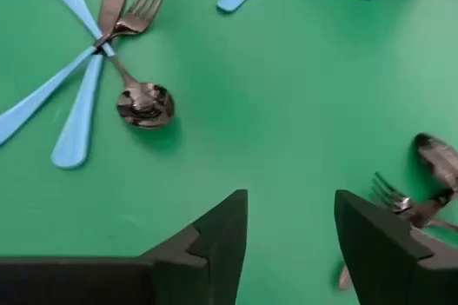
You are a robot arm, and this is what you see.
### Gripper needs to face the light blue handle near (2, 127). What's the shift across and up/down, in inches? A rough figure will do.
Left: 8 inches / up: 0 inches.

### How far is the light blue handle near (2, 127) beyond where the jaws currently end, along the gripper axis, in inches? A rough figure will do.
Around 4 inches.

